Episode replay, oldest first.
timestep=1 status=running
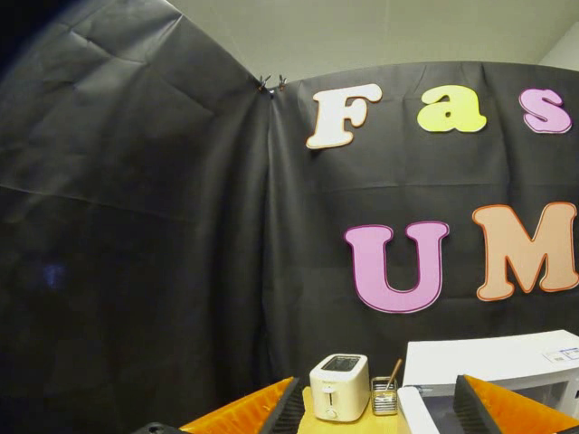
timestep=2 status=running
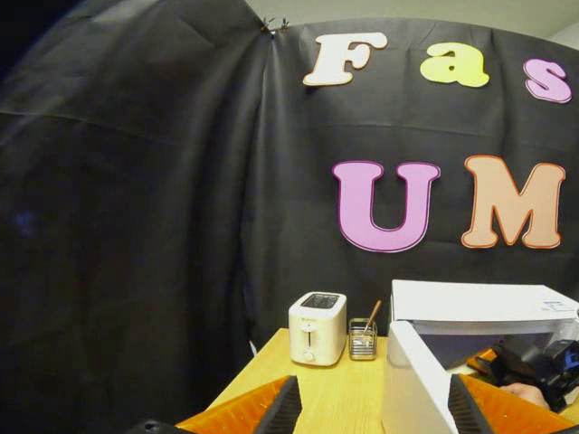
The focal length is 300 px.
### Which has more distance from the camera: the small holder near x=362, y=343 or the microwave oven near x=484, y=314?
The small holder

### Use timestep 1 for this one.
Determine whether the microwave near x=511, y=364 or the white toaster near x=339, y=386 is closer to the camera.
The microwave

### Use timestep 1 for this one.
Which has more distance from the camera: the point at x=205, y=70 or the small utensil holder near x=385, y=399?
The point at x=205, y=70

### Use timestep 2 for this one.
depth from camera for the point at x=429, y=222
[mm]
Around 749 millimetres

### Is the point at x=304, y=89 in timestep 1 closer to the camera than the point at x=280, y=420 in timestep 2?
No

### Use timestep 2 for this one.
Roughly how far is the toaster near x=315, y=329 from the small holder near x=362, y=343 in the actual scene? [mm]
Around 147 millimetres

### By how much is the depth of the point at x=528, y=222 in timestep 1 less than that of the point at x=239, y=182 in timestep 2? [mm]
279 millimetres

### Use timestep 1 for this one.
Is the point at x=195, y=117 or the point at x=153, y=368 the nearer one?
The point at x=153, y=368

